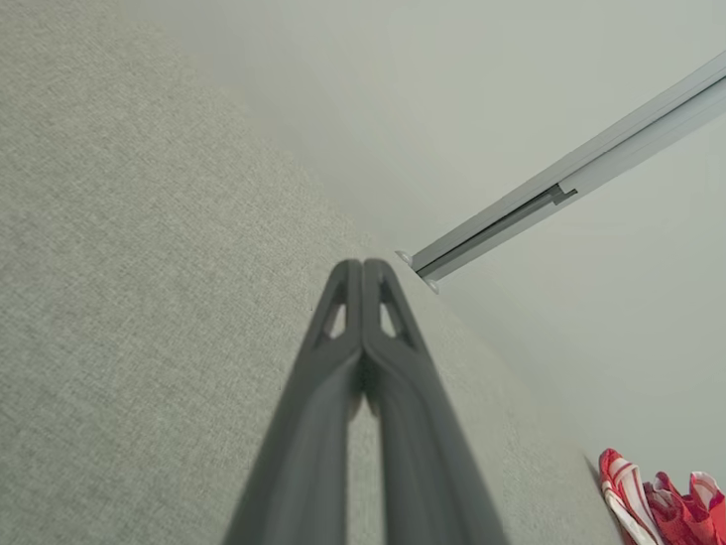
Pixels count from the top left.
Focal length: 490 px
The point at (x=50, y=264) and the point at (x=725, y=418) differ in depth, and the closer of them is the point at (x=50, y=264).
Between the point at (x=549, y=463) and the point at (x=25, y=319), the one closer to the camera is the point at (x=25, y=319).
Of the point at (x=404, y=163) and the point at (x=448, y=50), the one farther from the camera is the point at (x=404, y=163).
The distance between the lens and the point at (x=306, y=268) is 32.5 centimeters.
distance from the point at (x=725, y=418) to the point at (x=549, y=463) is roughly 65.1 centimeters
